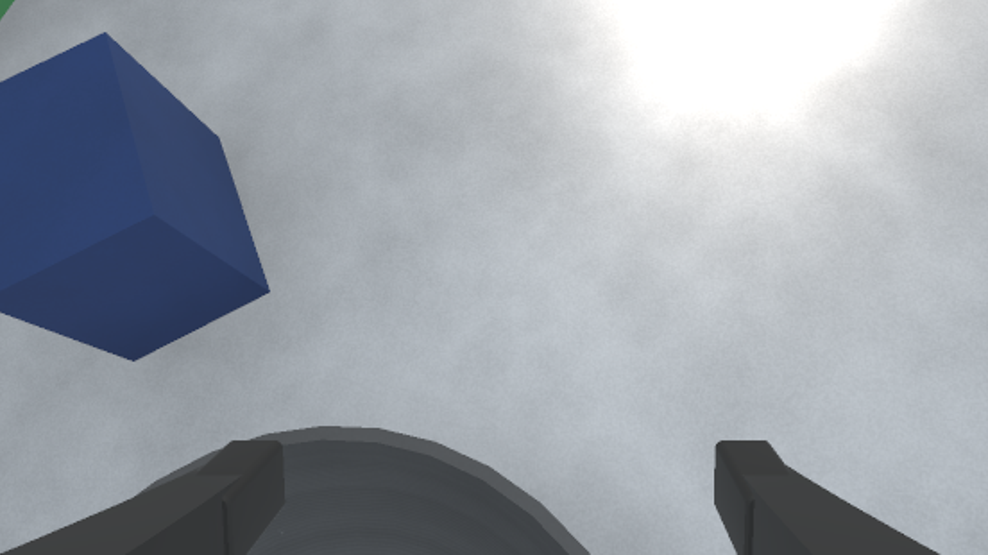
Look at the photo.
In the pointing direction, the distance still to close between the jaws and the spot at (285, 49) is five inches.
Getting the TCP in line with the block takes four inches left and two inches up.
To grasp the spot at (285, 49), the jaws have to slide left.
